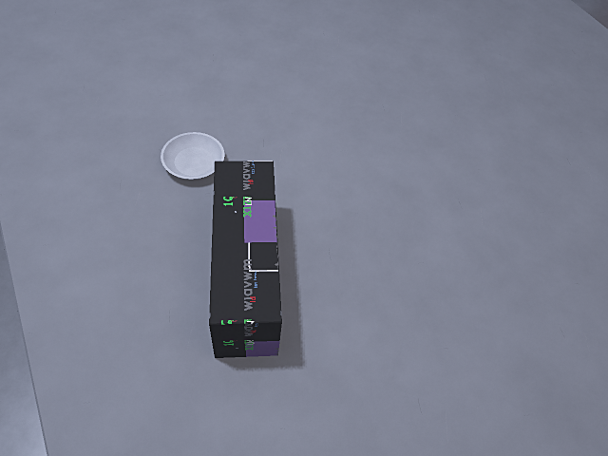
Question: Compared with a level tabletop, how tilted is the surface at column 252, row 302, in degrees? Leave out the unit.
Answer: 0

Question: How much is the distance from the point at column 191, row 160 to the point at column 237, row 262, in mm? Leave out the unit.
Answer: 215

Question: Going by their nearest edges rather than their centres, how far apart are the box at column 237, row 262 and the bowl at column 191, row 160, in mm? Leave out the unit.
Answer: 36

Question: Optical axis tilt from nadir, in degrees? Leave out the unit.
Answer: 35

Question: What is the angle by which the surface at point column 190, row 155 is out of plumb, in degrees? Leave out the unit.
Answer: 90

